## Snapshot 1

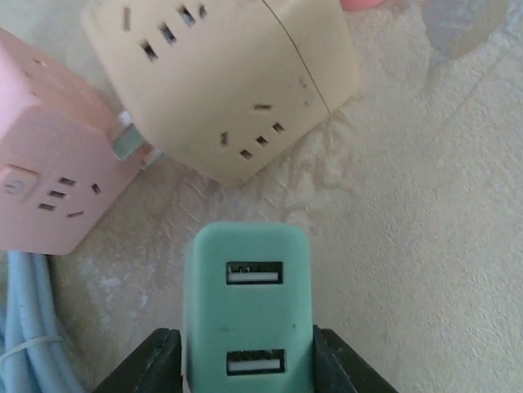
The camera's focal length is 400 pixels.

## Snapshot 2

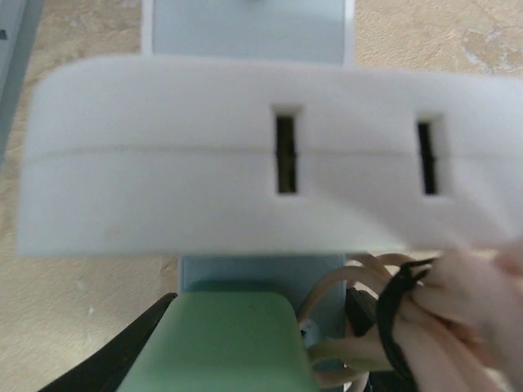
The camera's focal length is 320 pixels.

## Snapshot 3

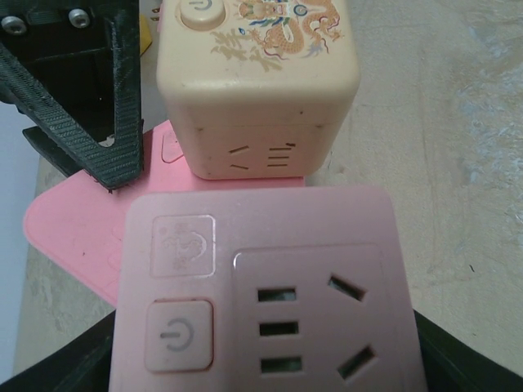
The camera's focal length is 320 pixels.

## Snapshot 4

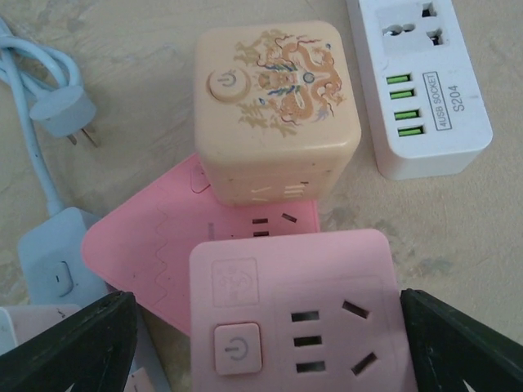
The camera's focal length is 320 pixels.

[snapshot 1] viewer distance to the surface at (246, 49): 92 millimetres
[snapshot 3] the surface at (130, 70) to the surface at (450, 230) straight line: 184 millimetres
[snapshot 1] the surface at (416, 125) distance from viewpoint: 128 millimetres
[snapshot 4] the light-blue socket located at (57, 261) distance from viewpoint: 175 millimetres
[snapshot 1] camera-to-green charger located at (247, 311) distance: 81 millimetres
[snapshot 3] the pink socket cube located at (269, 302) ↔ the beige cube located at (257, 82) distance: 53 millimetres
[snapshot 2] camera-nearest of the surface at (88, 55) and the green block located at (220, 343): The green block located at (220, 343)
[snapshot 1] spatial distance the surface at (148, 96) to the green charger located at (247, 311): 57 millimetres
